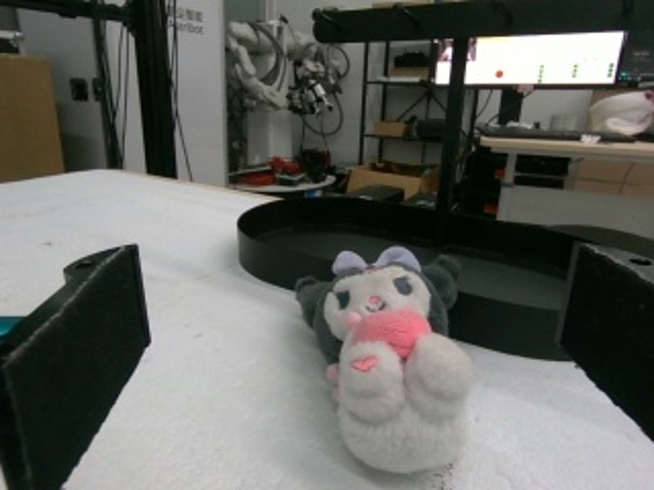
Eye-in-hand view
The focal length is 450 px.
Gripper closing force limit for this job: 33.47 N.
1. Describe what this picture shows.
A gripper's black jaws frame a gray and white plush toy on a white table, with a black oval tray behind it and a cluttered lab in the background.
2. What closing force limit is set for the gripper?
33.47 N
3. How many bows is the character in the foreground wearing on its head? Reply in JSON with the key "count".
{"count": 1}
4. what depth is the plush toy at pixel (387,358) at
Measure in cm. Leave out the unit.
15.1
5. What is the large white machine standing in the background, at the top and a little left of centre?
A robotic arm
